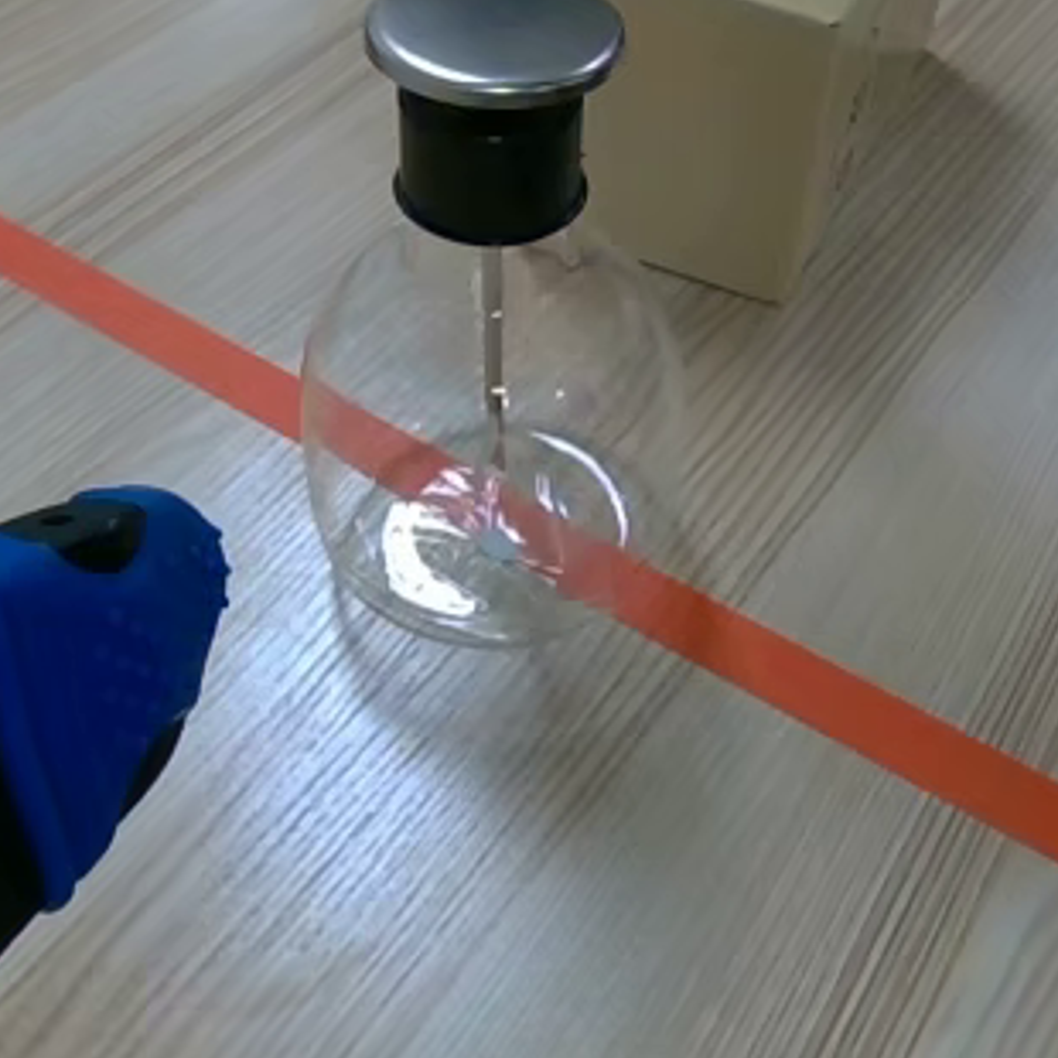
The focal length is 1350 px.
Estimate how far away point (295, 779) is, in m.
0.32
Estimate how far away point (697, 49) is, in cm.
37.9
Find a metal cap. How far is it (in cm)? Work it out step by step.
Position in the image: (482, 35)
Endpoints: (366, 34), (622, 34)
Size in the image = 622 − 366 = 256 px
Physical size ≈ 4.7 cm
Depth = focal length × physical size / size in the image = 1350 × 4.7 / 256 = 24.8 cm
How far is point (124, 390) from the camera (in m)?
0.39
